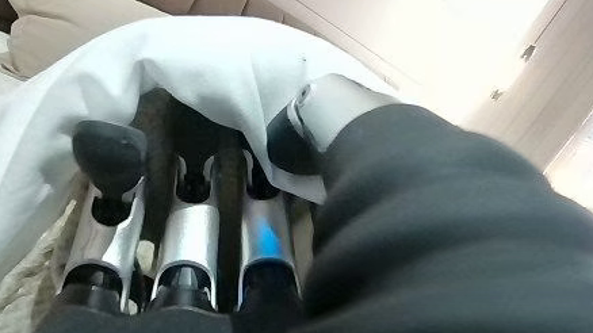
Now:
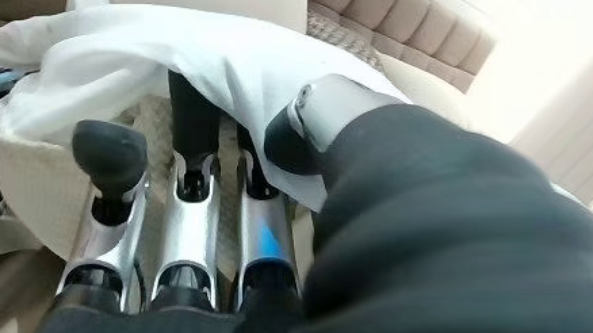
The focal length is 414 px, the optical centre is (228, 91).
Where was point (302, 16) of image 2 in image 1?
hidden
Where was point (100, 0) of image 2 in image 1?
out of view
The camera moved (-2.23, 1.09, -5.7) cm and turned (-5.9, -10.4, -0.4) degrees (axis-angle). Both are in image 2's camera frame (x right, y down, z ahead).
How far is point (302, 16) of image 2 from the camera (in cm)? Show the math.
Same point in image 1: hidden, so can't triangulate
Estimated depth: about 136.6 cm
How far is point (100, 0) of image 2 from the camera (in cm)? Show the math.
Same point in image 1: out of view, so can't triangulate
Estimated depth: about 109.4 cm
